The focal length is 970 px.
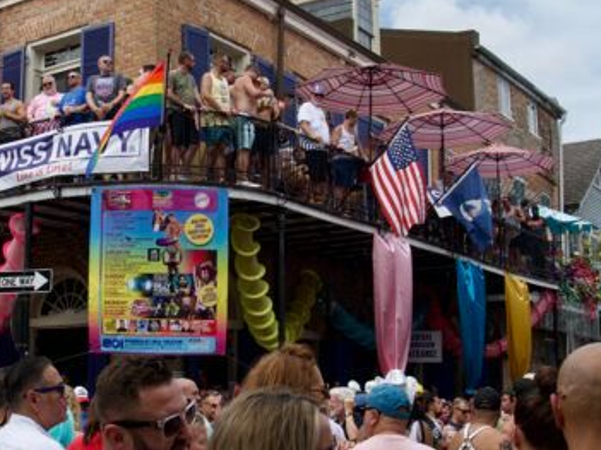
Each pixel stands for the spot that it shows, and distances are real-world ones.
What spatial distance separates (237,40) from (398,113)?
5.77m

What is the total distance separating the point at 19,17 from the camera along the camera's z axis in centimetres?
1535

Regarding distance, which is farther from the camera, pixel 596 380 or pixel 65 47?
pixel 65 47

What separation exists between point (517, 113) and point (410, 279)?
47.7 ft

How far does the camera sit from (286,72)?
1672 cm

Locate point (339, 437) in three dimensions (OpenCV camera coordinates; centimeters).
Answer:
(25, 138, 640)

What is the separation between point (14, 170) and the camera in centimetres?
1174

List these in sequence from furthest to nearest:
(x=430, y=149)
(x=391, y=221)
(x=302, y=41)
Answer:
(x=430, y=149) > (x=302, y=41) > (x=391, y=221)

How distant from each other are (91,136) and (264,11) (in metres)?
5.66

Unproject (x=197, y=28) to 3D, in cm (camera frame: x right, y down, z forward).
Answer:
(-152, -290, 1442)

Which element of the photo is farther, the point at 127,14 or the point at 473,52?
the point at 473,52

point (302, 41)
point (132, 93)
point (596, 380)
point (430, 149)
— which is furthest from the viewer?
point (430, 149)

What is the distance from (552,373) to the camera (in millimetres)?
5229

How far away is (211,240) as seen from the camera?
38.2ft

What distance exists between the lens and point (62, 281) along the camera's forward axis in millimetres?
14542

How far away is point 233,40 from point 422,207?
12.9 feet

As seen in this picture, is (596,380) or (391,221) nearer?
(596,380)

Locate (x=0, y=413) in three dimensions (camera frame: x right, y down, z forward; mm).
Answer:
(-1633, 1032, 5148)

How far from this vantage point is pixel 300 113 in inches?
545

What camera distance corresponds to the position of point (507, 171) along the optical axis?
64.7ft

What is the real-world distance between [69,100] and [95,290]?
2649 mm

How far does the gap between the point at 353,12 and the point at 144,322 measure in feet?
36.5

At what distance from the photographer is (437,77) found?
48.9 feet
